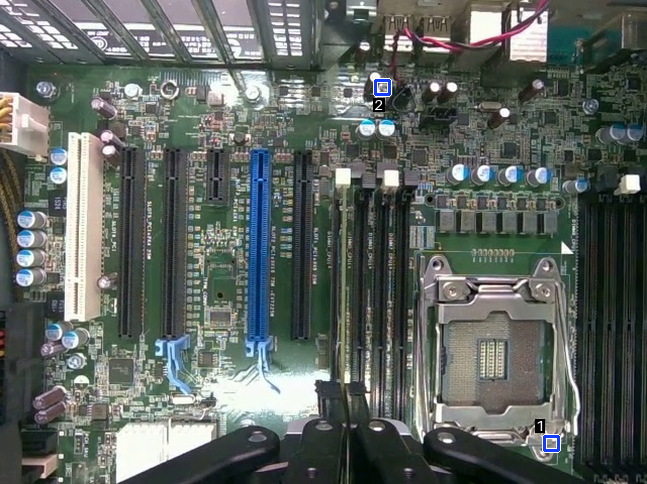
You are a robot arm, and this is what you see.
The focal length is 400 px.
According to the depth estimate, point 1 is 19.8 cm from the camera.
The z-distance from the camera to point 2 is 20.1 cm.
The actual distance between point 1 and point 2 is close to 20.0 cm.
